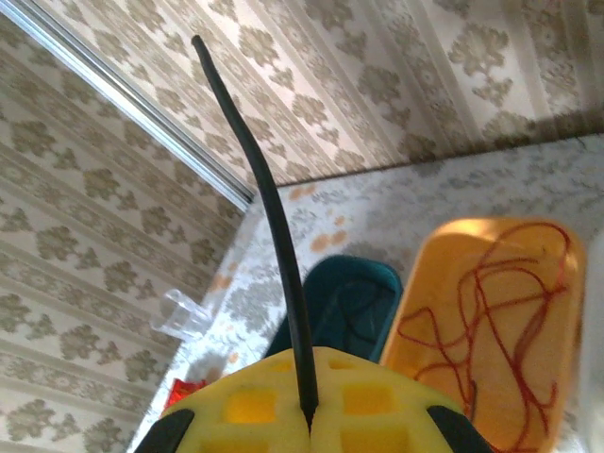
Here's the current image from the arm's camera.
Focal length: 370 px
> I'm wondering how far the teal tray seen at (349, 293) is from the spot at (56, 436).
Estimated: 603 millimetres.
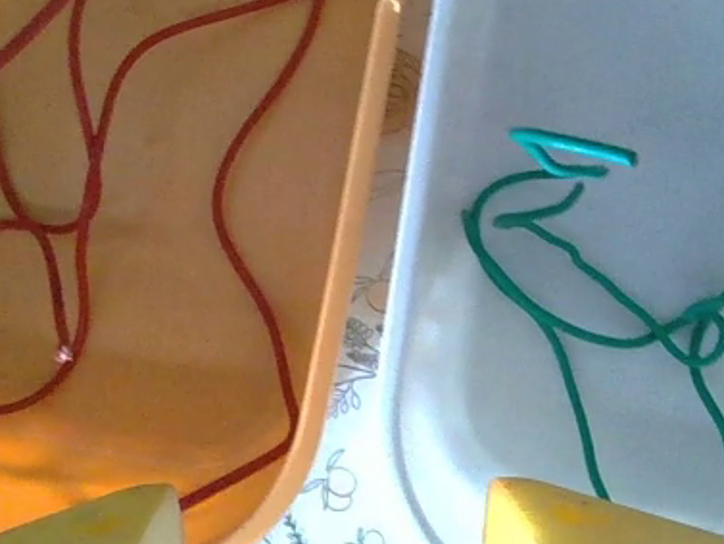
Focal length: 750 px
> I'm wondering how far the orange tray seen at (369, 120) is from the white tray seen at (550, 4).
Estimated: 100 millimetres.
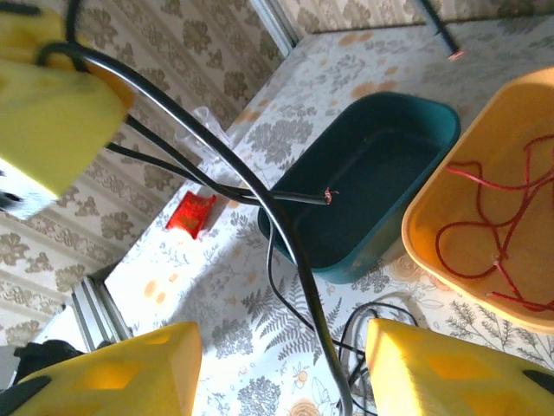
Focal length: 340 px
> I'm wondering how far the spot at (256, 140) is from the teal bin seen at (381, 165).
Estimated: 281 millimetres.
